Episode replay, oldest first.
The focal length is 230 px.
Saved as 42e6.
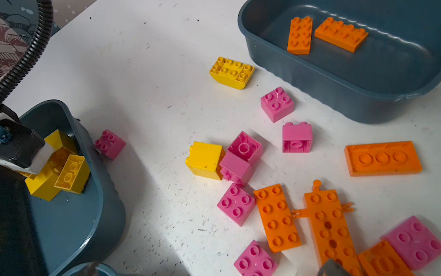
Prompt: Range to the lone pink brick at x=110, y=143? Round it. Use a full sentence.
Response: The distance between the lens and the lone pink brick at x=110, y=143 is 13 inches.

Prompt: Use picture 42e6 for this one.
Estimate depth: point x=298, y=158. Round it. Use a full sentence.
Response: Point x=298, y=158 is at a depth of 11 inches.

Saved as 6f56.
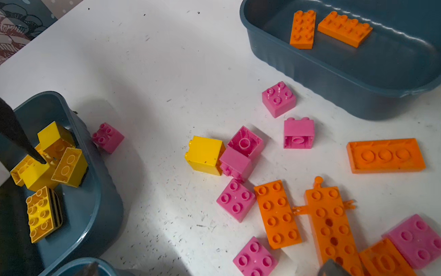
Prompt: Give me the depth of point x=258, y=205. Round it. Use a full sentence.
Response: Point x=258, y=205 has a depth from the camera of 10 inches.

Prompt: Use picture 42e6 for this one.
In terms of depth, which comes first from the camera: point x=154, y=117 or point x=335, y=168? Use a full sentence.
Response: Out of point x=154, y=117 and point x=335, y=168, closest to the camera is point x=335, y=168.

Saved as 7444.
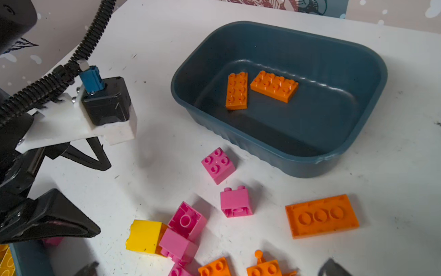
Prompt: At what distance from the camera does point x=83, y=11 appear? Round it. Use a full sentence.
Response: The camera is separated from point x=83, y=11 by 26 inches.

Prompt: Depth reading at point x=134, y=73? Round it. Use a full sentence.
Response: The camera depth at point x=134, y=73 is 19 inches.

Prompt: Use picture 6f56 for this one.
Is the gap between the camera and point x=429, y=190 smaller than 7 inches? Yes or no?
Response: No

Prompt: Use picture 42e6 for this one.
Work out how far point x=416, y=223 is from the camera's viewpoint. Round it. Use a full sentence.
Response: In camera coordinates, point x=416, y=223 has a depth of 8 inches.

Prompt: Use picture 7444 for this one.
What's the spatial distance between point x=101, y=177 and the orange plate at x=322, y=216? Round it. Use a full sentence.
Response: Going straight from point x=101, y=177 to the orange plate at x=322, y=216 covers 12 inches.

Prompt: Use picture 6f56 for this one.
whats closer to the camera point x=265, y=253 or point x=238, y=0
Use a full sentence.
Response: Between point x=238, y=0 and point x=265, y=253, the nearer to the camera turns out to be point x=265, y=253.

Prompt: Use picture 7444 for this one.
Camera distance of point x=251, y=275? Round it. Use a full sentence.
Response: The distance from the camera to point x=251, y=275 is 9 inches.

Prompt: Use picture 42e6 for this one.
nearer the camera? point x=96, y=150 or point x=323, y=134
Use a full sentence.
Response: Checking point x=96, y=150 against point x=323, y=134, the one with less depth is point x=323, y=134.

